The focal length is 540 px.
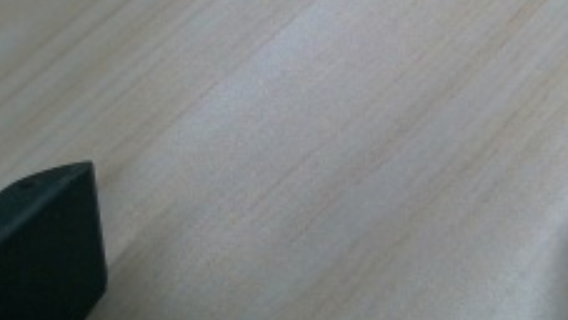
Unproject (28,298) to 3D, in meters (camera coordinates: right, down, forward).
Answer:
(-0.030, 0.017, 0.067)

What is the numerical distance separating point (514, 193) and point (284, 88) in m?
0.051

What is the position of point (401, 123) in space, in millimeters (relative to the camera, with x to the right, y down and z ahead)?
(24, -8, 110)

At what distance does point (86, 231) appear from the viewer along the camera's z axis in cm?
7.9

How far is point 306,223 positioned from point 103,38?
6.3 cm

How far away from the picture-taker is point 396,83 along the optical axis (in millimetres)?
115

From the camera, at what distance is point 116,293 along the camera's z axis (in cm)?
9.9

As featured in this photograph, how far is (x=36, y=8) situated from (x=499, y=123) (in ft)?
0.353

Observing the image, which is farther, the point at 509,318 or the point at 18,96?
the point at 18,96

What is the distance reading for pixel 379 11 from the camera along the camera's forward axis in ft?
0.405

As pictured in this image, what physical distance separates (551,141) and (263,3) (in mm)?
70

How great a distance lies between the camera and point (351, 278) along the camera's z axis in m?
0.097

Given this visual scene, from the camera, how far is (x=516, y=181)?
0.103m

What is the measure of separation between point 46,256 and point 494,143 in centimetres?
8.3

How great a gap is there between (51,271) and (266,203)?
43mm

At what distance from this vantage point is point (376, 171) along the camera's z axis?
0.106 metres

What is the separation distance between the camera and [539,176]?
0.104 m

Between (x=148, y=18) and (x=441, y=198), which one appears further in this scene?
(x=148, y=18)

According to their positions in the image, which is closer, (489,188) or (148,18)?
(489,188)

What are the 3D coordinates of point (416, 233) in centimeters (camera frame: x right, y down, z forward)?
(2.5, 1.4, 10.0)

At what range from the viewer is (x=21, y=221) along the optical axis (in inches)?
2.60
